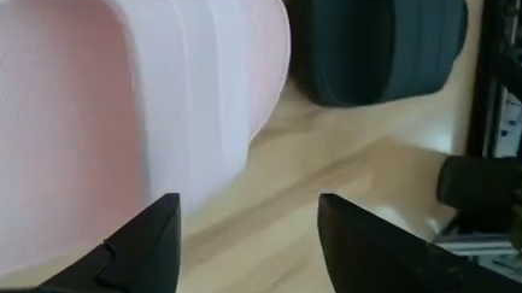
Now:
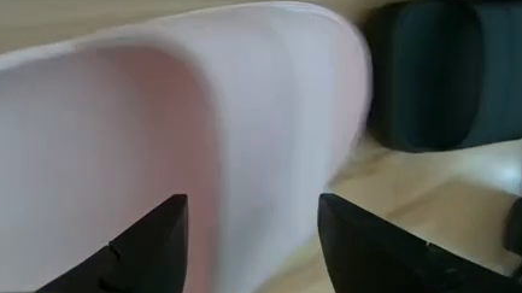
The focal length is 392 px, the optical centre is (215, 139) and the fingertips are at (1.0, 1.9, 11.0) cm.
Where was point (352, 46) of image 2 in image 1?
[270, 4]
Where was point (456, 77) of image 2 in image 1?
[372, 37]
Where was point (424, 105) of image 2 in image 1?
[347, 63]
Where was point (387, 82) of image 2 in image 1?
[311, 42]
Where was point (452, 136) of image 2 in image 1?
[374, 91]
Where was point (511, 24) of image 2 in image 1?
out of view
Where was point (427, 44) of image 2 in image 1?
[345, 7]
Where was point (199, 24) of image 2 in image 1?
out of view
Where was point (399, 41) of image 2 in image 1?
[319, 5]
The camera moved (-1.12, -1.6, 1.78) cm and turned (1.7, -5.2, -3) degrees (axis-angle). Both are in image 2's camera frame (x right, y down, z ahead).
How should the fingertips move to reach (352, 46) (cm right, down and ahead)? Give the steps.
In image 1: (270, 4)
Lens distortion: small
With the camera's turn undone = (270, 4) rotated by (-1.7, 5.2, 3) degrees = (313, 19)
Disparity in x = 313 - 352 = -39 px
Pixels from centre = 313 - 215 = 98 px
Depth = (focal length · move right - pixels from centre · move ahead) / disparity = (392 · (-1.12) - 98 · 1.78) / (-39) = (-439.04 - 174.44) / (-39) = -613.48 / (-39) = 15.7 cm
Right of the camera = (x - centre x) · depth / focal length = (352 - 215) · 15.7 / 392 = 5.5 cm
Down from the camera = (y - centre y) · depth / focal length = (46 - 139) · 15.7 / 392 = -3.7 cm
From the fingertips = (right, down, depth) - fingertips = (5.5, -3.7, 15.7) - (1.0, 1.9, 11.0) = (4.5, -5.6, 4.7) cm
Between the fingers? no
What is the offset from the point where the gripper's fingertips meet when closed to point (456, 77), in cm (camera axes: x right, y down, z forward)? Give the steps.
In image 1: (372, 37)
Lens distortion: small
With the camera's turn undone = (372, 37) rotated by (-1.7, 5.2, 3) degrees = (419, 55)
Disparity in x = 419 - 456 = -37 px
Pixels from centre = 419 - 215 = 204 px
Depth = (focal length · move right - pixels from centre · move ahead) / disparity = (392 · (-1.12) - 204 · 1.78) / (-37) = (-439.04 - 363.12) / (-37) = -802.16 / (-37) = 21.7 cm
Right of the camera ≈ 13.5 cm
Down from the camera ≈ -3.5 cm
From the fingertips = (right, down, depth) - fingertips = (13.5, -3.5, 21.7) - (1.0, 1.9, 11.0) = (12.5, -5.4, 10.7) cm
Between the fingers? no
